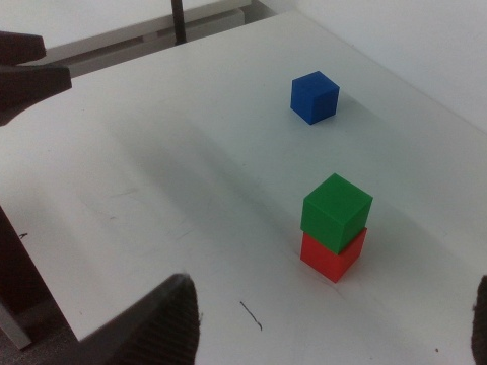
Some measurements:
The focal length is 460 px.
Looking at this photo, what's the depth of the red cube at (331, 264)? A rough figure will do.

48 cm

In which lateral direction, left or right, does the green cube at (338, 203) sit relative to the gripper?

right

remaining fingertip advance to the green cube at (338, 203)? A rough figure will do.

31 cm

